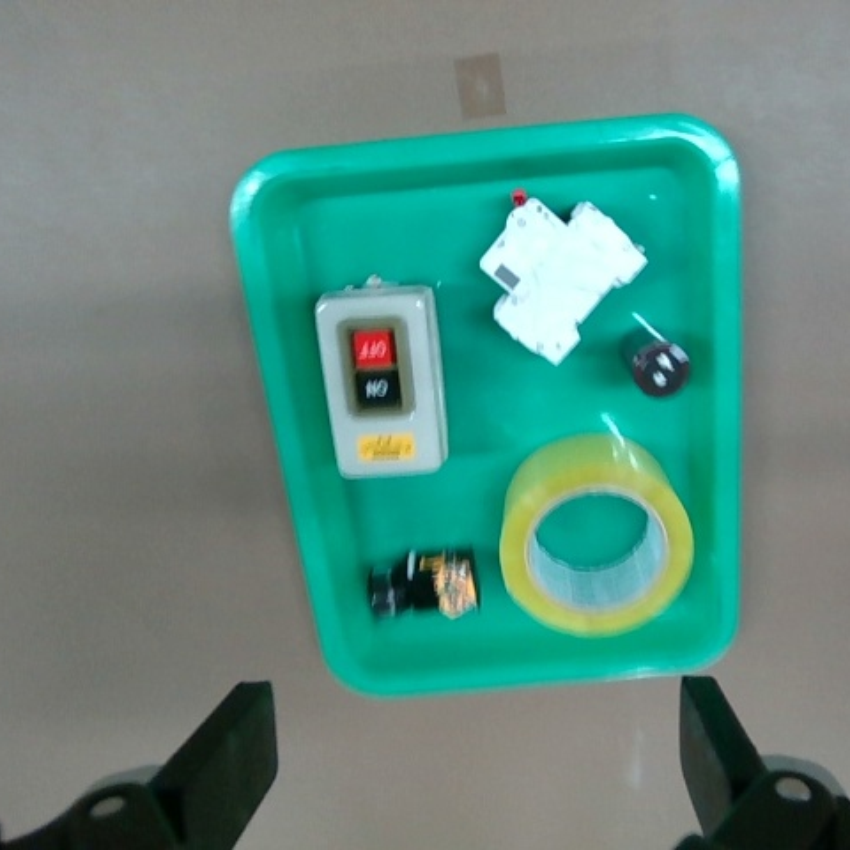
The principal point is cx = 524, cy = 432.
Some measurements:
Give the coordinates of the white breaker relative to where the fingertips meet when the gripper is closed, in centimeters, camera axes x right, y down, z forward.
(2.9, -14.2, 19.3)
Quick one: the tape relative to the gripper fingertips, in centimeters, axes x right, y down, z forward?
(5.5, 0.6, 28.1)
camera frame (x right, y down, z forward): where is the small black knob relative to the fingertip point, in centimeters?
(8.1, -9.7, 19.4)
